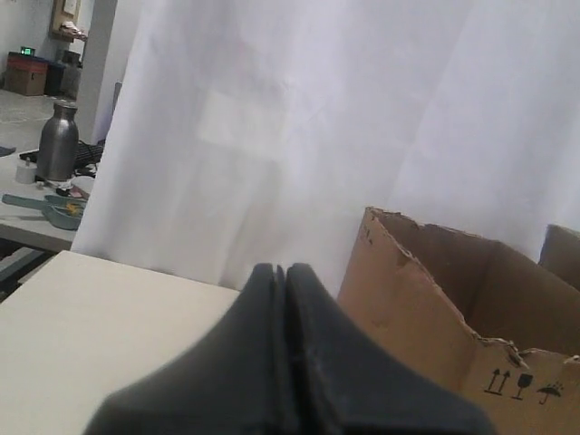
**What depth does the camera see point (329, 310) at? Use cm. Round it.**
Around 9 cm.

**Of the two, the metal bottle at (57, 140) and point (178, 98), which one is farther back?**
That would be the metal bottle at (57, 140).

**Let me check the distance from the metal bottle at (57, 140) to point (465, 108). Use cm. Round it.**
It comes to 77 cm.

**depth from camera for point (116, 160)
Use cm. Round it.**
Its depth is about 59 cm.

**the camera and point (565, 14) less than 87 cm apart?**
yes

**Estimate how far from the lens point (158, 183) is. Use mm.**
Somewhere near 615 mm.

